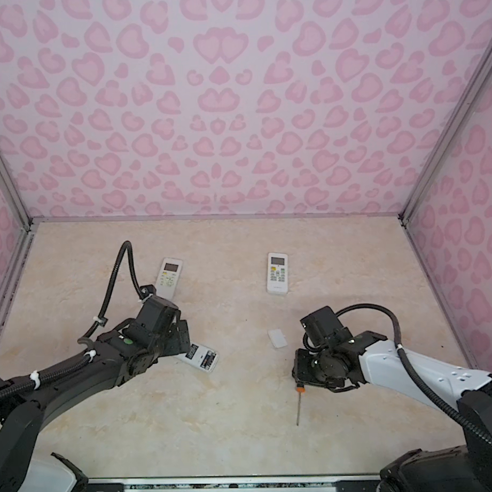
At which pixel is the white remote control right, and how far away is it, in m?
(278, 279), 1.069 m
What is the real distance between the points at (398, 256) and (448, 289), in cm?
15.3
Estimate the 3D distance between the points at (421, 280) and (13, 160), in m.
1.16
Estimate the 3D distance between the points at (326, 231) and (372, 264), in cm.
16.2
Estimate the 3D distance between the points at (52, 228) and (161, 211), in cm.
33.5
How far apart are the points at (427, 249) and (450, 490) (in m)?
0.80
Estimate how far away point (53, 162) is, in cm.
110.0
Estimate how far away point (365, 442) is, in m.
0.83
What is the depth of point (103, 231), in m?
1.21
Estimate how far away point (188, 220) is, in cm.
121.7
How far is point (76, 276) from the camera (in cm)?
109.3
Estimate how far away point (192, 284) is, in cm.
107.2
